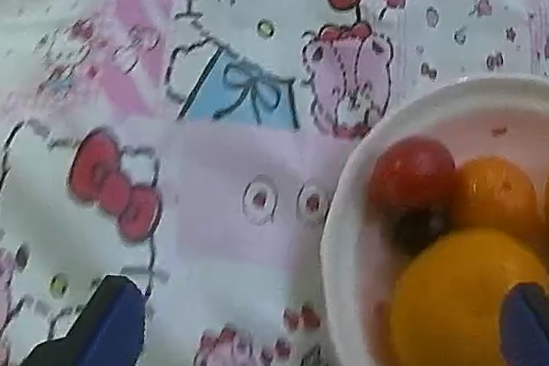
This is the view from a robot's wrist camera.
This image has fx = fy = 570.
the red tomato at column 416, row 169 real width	35 millimetres
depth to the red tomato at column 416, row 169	222 millimetres
